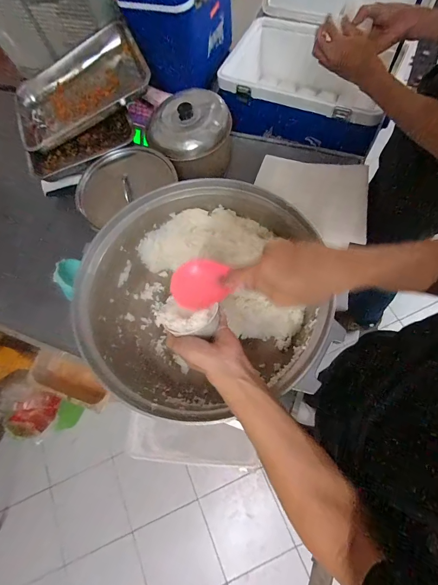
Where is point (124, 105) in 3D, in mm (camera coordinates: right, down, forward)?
(-249, -494, 806)

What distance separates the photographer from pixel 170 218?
688 mm

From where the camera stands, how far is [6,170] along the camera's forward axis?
103.6 centimetres

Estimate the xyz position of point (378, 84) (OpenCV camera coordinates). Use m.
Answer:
(0.334, -0.435, 0.640)

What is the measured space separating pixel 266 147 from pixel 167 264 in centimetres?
48.4

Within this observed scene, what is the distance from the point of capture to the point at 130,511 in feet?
4.322

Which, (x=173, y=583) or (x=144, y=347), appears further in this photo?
(x=173, y=583)

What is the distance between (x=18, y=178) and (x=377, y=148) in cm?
114.6

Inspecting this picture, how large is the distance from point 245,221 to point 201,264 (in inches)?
12.32

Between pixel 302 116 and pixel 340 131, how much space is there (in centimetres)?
11.5

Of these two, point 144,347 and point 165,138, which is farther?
point 165,138

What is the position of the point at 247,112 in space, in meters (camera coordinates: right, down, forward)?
(0.087, -0.549, 0.930)

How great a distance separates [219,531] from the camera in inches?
48.60

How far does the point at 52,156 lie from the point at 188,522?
1421mm

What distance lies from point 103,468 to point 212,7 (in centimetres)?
173.2

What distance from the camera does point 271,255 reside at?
348 millimetres

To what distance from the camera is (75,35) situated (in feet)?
2.874

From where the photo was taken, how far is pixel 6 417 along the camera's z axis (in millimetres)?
1226

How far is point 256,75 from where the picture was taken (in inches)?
41.86

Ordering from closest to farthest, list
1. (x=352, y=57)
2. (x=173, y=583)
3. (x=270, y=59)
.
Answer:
(x=352, y=57) → (x=270, y=59) → (x=173, y=583)

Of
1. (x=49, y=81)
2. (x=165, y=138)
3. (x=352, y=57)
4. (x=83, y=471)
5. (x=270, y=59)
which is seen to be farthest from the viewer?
(x=83, y=471)

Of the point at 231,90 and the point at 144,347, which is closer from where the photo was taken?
the point at 144,347

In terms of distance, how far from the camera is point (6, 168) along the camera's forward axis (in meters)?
1.035
